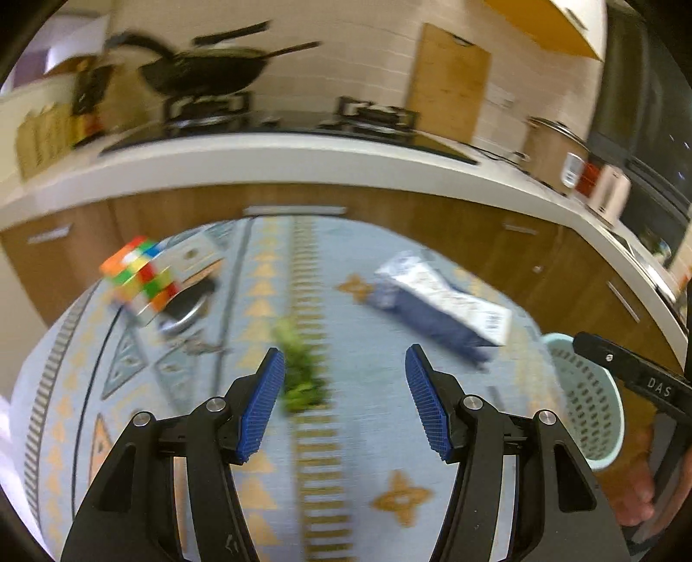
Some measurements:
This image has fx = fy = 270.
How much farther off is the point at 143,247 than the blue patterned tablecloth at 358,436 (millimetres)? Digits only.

30

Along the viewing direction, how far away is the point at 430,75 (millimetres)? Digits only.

684

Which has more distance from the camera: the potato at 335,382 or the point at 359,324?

not in view

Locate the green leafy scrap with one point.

298,371

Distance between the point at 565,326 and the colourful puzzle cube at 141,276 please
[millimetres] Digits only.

936

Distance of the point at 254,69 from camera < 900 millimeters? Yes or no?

yes

